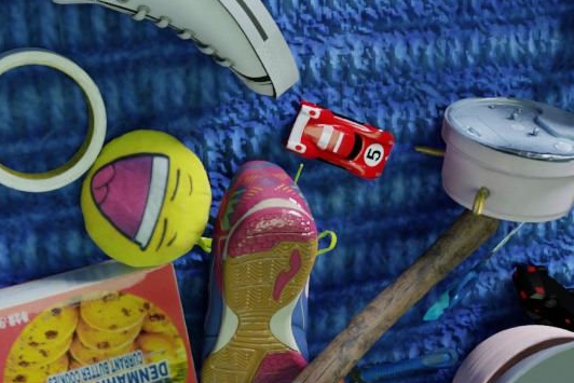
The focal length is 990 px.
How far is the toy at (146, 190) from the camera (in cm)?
68.5
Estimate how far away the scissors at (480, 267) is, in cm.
79.3
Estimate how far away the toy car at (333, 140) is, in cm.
73.9
